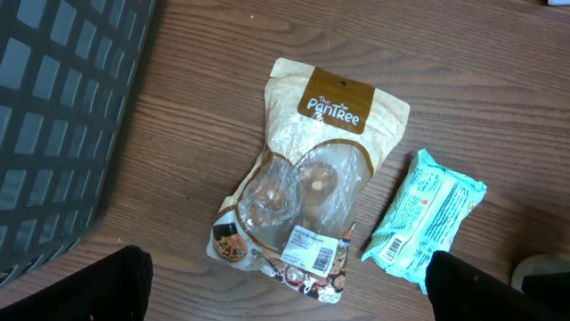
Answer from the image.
camera depth of the barcode strip at pixel (325, 253):
276 millimetres
distance, fingertips to the green packet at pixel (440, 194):
241 millimetres
finger-to-grey basket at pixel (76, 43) gap:
205 millimetres
the Pantree pouch at pixel (335, 120) observed depth:
284 millimetres
the barcode strip at pixel (325, 253) horizontal side vs hand:
Right
